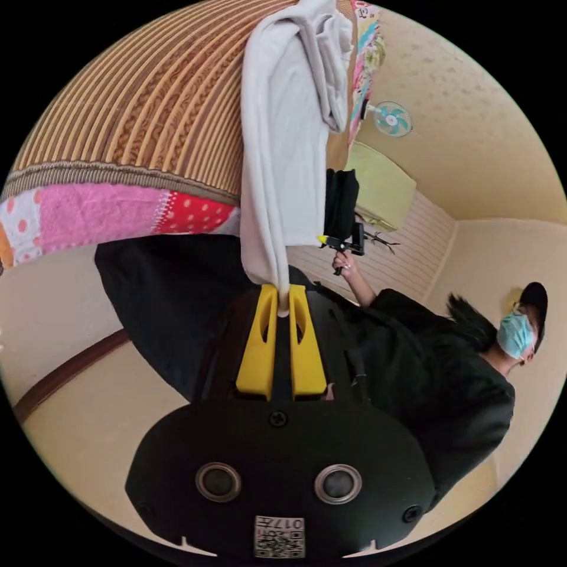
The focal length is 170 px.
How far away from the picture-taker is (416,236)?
7.833ft

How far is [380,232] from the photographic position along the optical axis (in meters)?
2.515

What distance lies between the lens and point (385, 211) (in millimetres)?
2111

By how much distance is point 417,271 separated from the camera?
261.0 centimetres

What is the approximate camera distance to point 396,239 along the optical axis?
2496mm

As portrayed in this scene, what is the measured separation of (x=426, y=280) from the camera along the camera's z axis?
2.642 m

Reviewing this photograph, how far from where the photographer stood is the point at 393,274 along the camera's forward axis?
2722 mm
